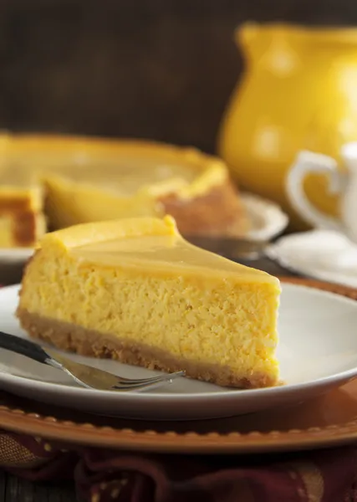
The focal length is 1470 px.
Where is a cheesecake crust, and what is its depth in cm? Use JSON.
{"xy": [132, 353], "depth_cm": 60.4}
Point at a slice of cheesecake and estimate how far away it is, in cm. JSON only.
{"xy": [152, 302], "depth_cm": 60.1}
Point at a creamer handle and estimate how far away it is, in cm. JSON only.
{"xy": [298, 192], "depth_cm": 86.0}
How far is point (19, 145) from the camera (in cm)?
106.0
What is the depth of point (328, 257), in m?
0.81
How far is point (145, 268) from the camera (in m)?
0.60
